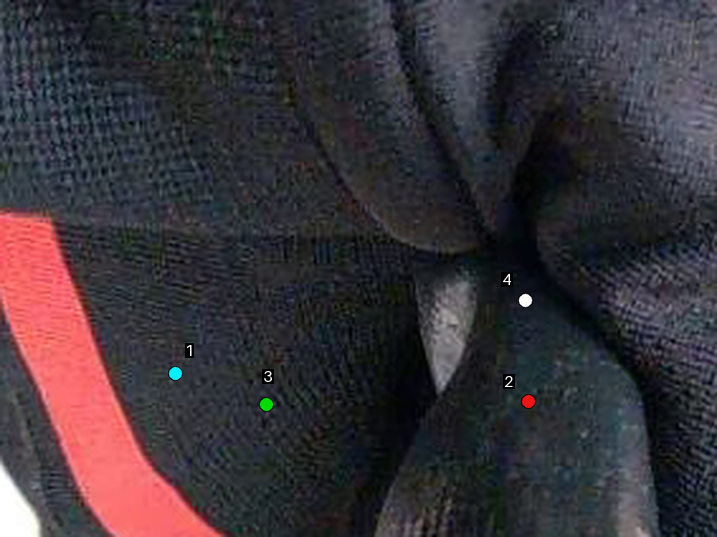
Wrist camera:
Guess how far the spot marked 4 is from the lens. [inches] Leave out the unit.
2.7
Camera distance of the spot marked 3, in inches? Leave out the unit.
5.0
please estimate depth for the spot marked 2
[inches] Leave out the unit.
2.4
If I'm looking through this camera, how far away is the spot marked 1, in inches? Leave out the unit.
5.2
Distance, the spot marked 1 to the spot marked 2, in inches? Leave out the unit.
3.1
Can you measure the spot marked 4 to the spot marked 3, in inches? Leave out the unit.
2.5
